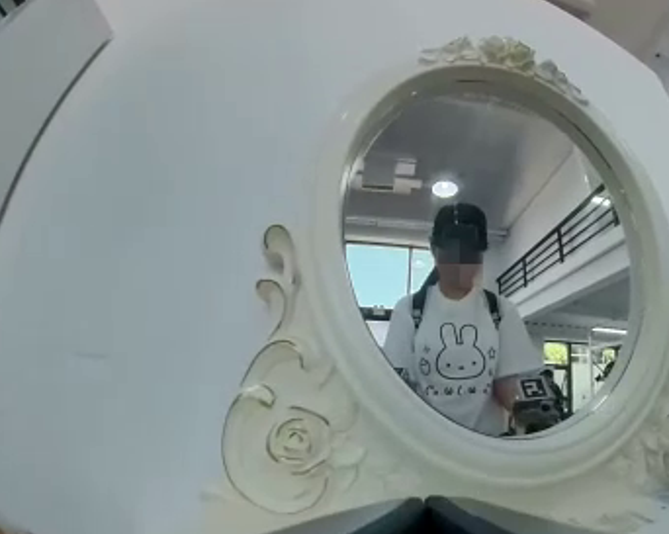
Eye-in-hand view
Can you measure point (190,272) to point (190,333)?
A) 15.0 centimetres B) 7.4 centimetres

B

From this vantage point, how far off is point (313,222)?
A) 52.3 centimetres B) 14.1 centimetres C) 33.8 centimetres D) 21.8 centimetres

C

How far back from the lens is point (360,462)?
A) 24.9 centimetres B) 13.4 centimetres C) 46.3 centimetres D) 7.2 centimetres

A

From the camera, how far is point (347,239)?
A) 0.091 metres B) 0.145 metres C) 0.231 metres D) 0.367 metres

D

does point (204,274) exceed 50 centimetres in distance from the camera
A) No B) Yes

A

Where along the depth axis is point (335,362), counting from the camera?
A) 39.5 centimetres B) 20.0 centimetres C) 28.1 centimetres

C

